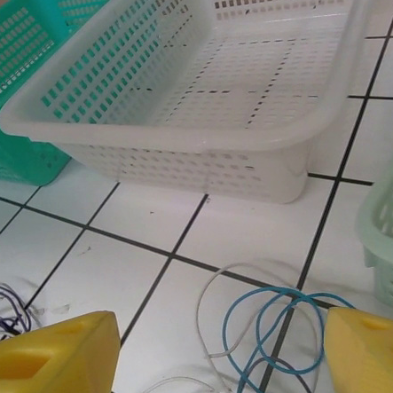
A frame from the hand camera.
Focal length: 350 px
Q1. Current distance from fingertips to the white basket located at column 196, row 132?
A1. My estimate: 0.115 m.

